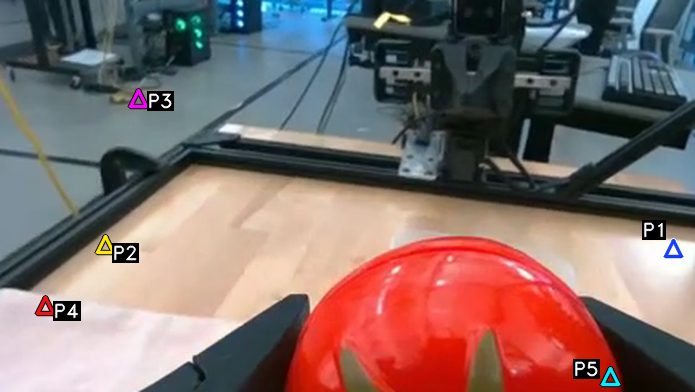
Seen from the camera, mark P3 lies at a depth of 141.9 inches.
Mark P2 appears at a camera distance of 20.7 inches.
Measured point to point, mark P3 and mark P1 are 140.2 inches apart.
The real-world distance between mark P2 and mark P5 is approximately 20.8 inches.
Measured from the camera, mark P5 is 2.8 inches away.
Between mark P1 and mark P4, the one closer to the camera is mark P4.
